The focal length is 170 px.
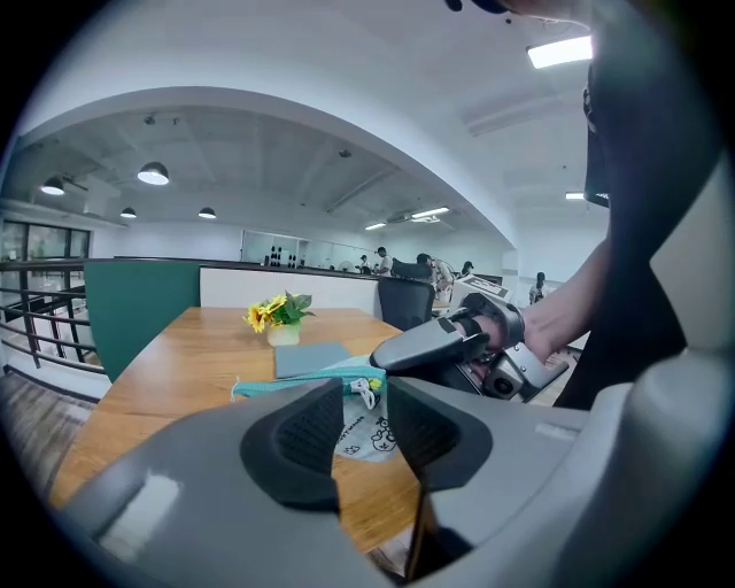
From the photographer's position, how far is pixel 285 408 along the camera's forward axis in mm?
63

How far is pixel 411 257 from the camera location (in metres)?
5.497

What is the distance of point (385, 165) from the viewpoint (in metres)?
2.965

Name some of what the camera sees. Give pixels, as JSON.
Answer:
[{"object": "green partition", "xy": [128, 309]}, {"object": "pouch", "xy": [300, 379]}]

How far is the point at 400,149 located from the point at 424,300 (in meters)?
1.372

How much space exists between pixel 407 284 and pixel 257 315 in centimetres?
106.6

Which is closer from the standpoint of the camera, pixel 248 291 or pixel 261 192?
pixel 248 291

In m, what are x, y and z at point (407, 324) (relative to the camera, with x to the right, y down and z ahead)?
(0.304, 0.247, 1.299)

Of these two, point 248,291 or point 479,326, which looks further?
point 248,291

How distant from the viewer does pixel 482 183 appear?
223.5cm

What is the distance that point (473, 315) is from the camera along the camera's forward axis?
6.23 inches

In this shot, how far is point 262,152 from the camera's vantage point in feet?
8.305

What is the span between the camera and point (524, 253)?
3.292 m

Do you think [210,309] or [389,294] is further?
[389,294]

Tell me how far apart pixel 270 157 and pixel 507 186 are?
187.29 inches

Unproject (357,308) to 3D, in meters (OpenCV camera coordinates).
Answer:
(-0.070, 0.111, 1.199)

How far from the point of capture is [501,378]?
11.6 cm

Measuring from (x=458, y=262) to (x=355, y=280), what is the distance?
4324 mm
